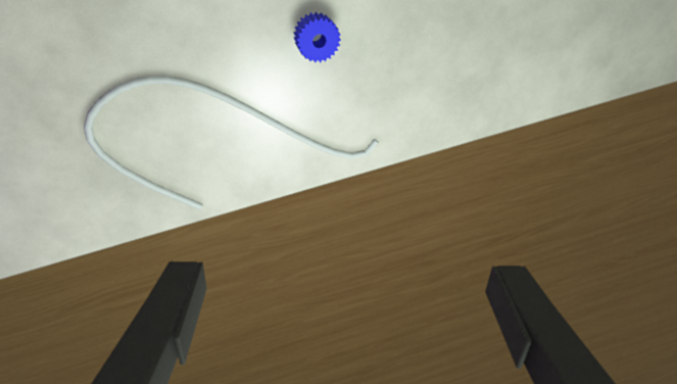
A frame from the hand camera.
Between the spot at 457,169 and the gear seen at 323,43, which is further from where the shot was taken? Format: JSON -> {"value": "spot at 457,169"}
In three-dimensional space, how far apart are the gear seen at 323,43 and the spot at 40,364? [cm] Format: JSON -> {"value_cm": 193.5}
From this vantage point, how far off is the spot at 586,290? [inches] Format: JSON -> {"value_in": 96.3}
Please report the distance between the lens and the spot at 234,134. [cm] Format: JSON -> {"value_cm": 40.6}
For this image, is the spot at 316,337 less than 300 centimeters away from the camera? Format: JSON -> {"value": true}
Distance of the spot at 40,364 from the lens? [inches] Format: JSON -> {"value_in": 68.4}
